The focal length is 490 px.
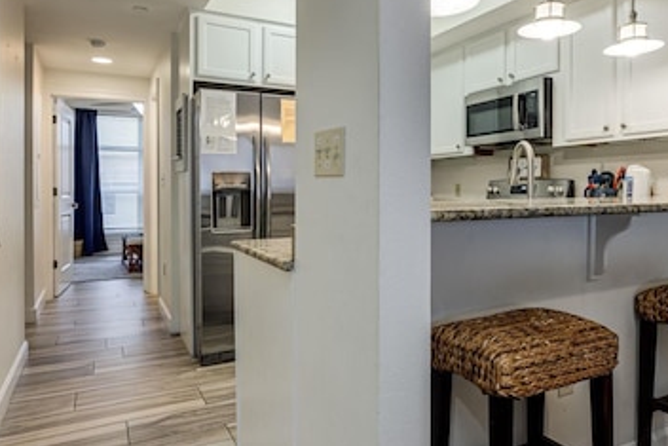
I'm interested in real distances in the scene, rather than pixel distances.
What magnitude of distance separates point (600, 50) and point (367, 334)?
8.35 ft

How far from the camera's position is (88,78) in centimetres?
525

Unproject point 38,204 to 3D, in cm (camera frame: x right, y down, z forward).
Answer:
(-270, -19, 456)

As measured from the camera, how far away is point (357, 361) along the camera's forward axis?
118cm

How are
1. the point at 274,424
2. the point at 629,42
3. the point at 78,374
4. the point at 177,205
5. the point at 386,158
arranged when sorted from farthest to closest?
the point at 177,205, the point at 78,374, the point at 629,42, the point at 274,424, the point at 386,158

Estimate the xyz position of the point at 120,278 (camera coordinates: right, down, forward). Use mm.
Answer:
(-2811, 704, 6606)

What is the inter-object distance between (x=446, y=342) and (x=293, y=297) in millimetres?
468

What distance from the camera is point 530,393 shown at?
1215 mm

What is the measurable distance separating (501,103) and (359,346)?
2.76 meters

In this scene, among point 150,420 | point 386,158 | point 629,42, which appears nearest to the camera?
point 386,158

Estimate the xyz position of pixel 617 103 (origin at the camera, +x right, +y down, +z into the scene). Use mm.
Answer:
(1610, -684, 2718)

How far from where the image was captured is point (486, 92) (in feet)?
11.8

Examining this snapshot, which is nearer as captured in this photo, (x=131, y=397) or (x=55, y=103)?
(x=131, y=397)

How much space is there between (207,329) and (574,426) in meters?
2.36

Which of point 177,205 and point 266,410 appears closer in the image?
point 266,410

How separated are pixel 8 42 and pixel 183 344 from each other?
7.62 ft

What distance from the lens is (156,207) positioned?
17.0 ft

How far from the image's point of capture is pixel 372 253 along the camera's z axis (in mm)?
1087

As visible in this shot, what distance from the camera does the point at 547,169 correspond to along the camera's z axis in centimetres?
354

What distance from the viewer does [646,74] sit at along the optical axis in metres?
2.57

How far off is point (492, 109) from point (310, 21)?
8.18 ft

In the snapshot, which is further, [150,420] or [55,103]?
[55,103]

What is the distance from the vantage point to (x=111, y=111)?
8656mm
